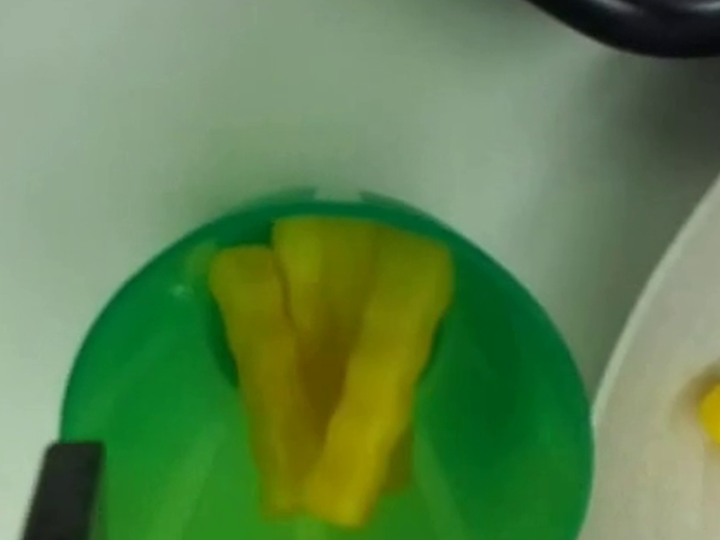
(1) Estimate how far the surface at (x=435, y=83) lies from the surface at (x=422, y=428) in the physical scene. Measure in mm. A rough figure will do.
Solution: 67
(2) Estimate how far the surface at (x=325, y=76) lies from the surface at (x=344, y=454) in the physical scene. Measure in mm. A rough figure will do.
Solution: 77
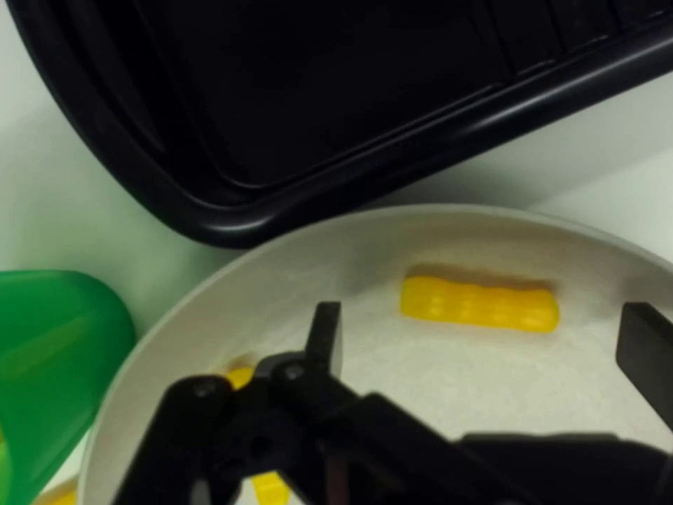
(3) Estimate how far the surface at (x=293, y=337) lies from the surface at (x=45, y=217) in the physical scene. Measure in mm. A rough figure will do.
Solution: 104
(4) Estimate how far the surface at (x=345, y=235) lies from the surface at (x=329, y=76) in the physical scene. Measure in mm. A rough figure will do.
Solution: 57
